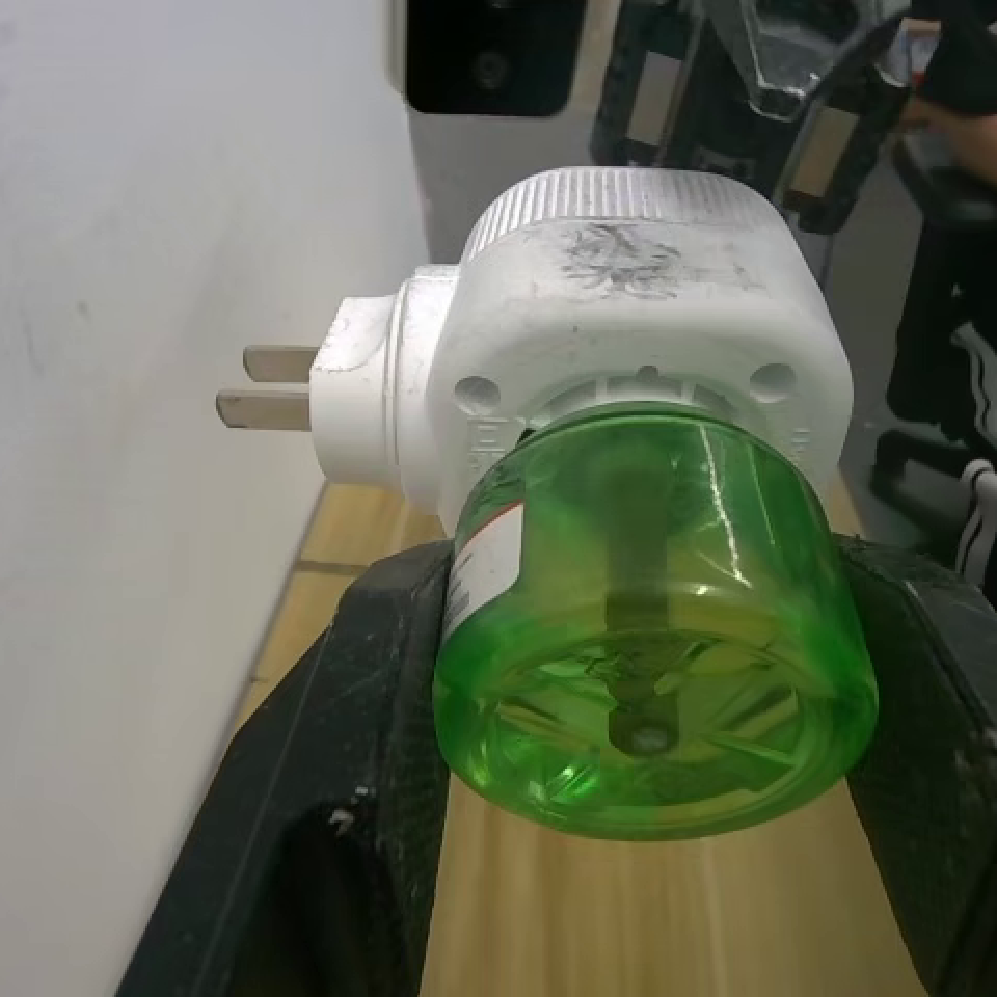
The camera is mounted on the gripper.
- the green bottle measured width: 4 cm.
